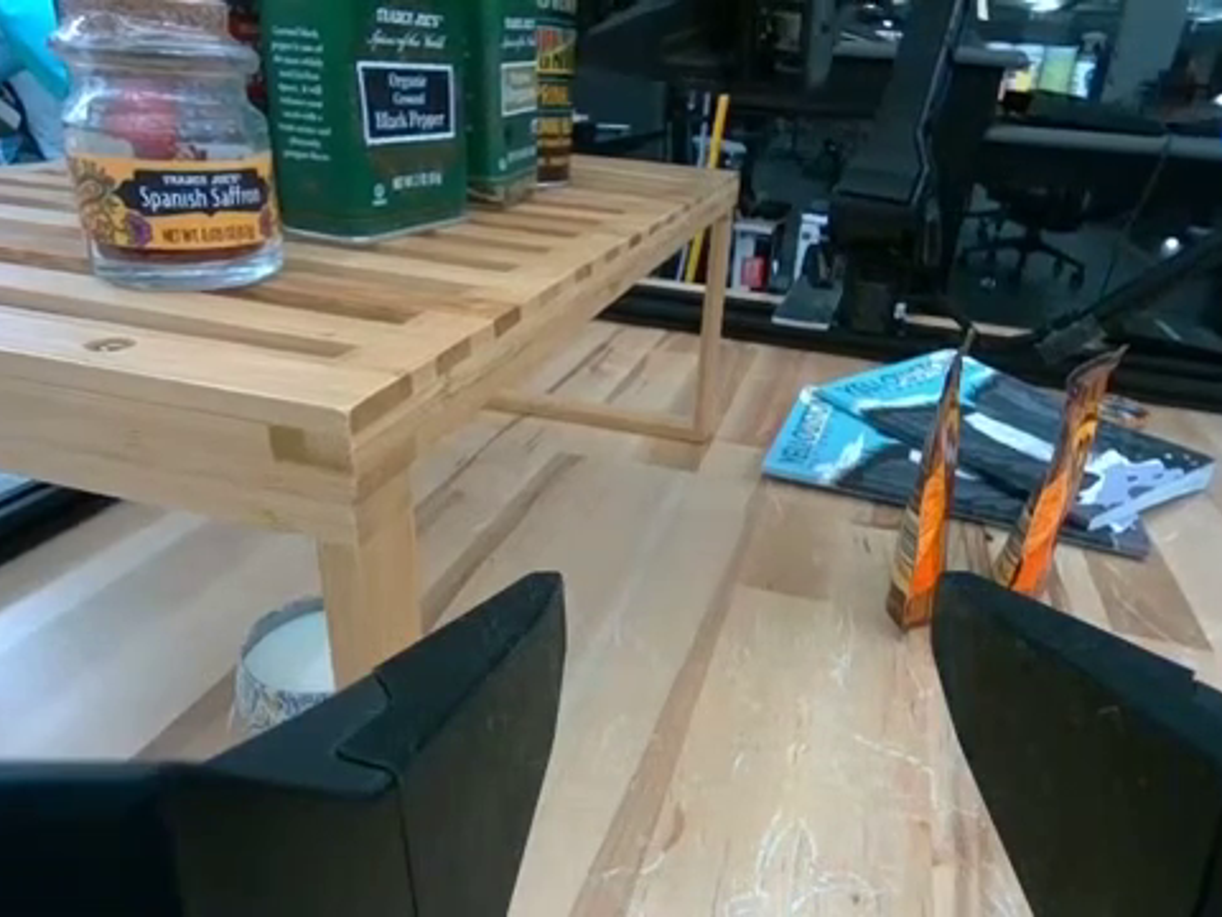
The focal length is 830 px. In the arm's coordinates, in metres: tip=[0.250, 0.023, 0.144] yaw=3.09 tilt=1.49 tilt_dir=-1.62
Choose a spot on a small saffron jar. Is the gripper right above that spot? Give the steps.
Small saffron jar: pixel (174, 159)
Spot straight below the gripper: below the picture
Error right in the picture ≈ -0.118 m
Error up in the picture ≈ 0.094 m
Picture right, in the arm's axes = (cos(yaw), sin(yaw)) = (cos(3.09), sin(3.09)) = (-0.999, 0.052)
Picture up, in the arm's axes = (-sin(yaw), cos(yaw)) = (-0.052, -0.999)
Move = error right × picture right + error up × picture up = -0.118 × (-0.999, 0.052) + 0.094 × (-0.052, -0.999) = (0.113, -0.100) m
Target = tip + move = (0.250, 0.023) + (0.113, -0.100) = (0.363, -0.077) m
Length of the move = √(0.113² + (-0.100)²) = 0.151 m
Lined up (within 0.02 m)? 0.151 ≥ 0.02, so no
